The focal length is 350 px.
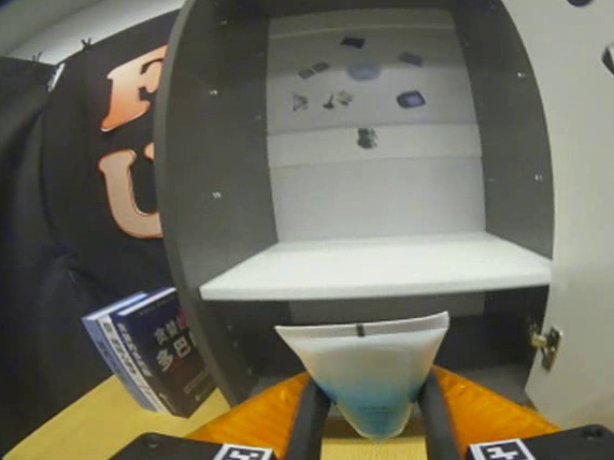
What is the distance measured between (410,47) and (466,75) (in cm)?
12.9

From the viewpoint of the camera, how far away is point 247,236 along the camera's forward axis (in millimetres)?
530

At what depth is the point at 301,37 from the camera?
0.627 metres

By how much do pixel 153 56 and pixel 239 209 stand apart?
2.591ft

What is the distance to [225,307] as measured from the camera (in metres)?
0.424

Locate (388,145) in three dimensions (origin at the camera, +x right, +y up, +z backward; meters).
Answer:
(0.149, 0.185, -0.635)

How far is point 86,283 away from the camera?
1.000 meters

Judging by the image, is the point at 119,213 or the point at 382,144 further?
the point at 119,213

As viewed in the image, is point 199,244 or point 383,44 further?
point 383,44

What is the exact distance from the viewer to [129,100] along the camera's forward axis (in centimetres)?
91.2

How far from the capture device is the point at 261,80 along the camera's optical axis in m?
0.613

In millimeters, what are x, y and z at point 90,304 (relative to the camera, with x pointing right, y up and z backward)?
(-743, -263, -1004)

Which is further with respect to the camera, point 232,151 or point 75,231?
point 75,231

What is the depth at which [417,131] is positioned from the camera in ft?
2.033

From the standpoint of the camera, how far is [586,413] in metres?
0.218

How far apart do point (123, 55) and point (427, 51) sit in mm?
955

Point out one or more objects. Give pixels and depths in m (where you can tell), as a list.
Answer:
- white shelf (379, 267)
- hinge (545, 344): 0.318 m
- open cabinet (362, 121): 0.637 m

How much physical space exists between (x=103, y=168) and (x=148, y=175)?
7.85 inches
